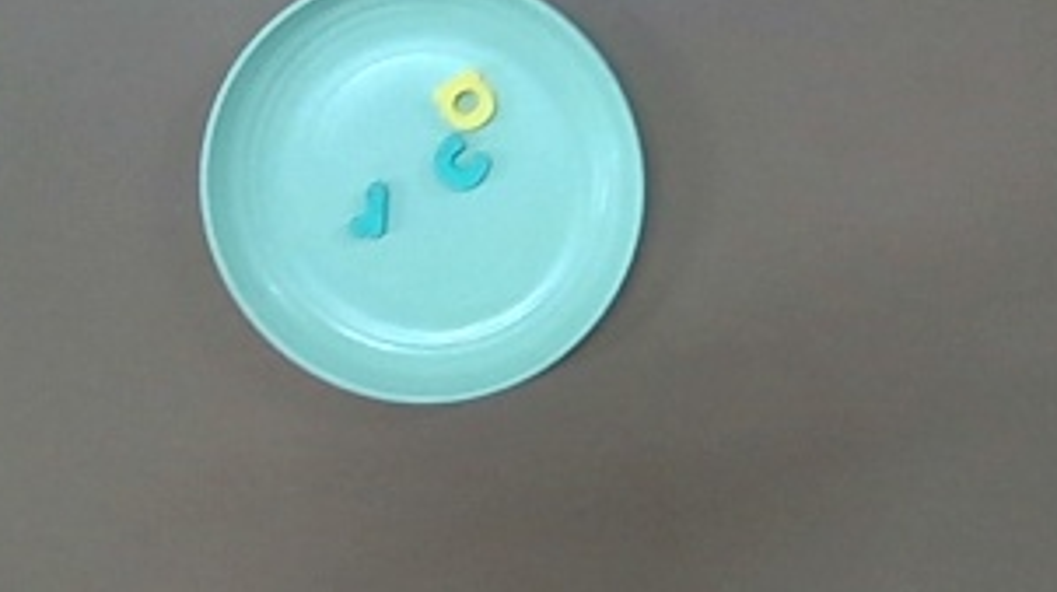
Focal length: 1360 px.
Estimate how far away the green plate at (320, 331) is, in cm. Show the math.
Physical span ~ 19.7 cm
Edges: (201, 185), (645, 185)
Apparent span = 645 - 201 = 444 px
Distance = focal length * physical span / apparent span = 1360 * 19.7 / 444 = 60.3 cm
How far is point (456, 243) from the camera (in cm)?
62.9
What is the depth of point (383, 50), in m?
0.614
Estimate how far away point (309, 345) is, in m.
0.617
